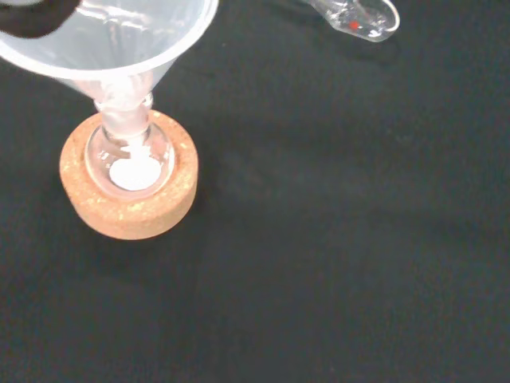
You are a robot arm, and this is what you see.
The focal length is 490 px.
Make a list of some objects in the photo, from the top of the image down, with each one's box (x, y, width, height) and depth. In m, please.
- glass round-bottom flask: [84, 94, 91, 106], 0.274 m
- round cork ring: [60, 111, 138, 129], 0.285 m

